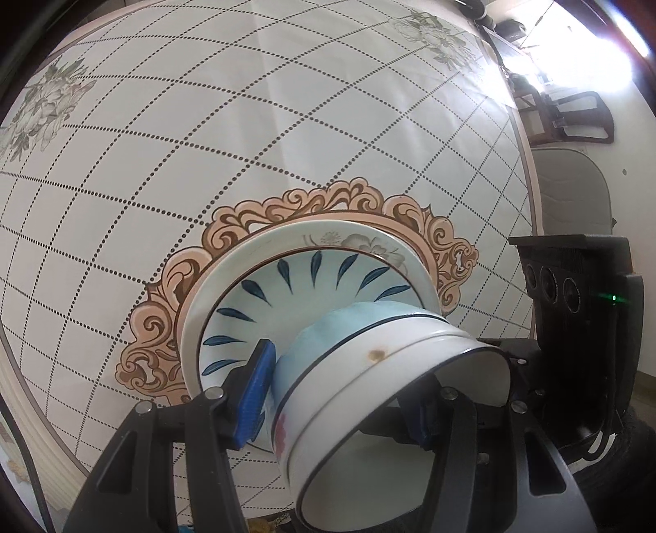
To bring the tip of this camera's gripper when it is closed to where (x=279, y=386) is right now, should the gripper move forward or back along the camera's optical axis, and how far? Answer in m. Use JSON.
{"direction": "back", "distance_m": 0.027}

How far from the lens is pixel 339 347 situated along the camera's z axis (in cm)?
9.7

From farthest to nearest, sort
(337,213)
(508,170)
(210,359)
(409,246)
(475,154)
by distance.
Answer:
(508,170) > (475,154) > (409,246) > (337,213) > (210,359)

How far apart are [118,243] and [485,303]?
42.2 cm

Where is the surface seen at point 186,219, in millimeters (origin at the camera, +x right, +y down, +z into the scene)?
(-110, -46, 167)

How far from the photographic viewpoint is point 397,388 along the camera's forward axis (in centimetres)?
7.3

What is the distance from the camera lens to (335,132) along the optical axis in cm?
19.6

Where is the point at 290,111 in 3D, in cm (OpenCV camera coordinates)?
(-3.4, -14.4, 17.9)

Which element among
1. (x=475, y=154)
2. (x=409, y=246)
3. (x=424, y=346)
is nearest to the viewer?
(x=424, y=346)

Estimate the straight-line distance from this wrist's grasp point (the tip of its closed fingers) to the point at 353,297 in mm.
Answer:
68

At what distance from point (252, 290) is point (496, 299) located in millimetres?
334

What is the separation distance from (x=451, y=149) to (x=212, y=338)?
30.7cm

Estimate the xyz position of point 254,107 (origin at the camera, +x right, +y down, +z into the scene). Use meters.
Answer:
(-0.064, -0.144, 0.168)

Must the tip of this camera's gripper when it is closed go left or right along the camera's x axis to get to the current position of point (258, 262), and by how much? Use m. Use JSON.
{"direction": "left", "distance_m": 0.042}

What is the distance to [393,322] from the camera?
3.93 inches

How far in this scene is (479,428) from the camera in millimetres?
63

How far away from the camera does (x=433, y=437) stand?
6.5cm

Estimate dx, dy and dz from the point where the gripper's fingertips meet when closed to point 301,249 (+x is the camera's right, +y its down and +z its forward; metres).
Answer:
(-0.017, -0.053, 0.020)

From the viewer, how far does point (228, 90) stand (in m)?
0.16

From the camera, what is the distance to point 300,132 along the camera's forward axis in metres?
0.18

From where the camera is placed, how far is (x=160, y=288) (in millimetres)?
167

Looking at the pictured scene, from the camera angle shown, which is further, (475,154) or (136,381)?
(475,154)

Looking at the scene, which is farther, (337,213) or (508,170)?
(508,170)

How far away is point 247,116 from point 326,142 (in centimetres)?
7.3

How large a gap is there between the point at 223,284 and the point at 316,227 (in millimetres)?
67

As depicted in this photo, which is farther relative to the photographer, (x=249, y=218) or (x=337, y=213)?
(x=337, y=213)

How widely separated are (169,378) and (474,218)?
374 millimetres
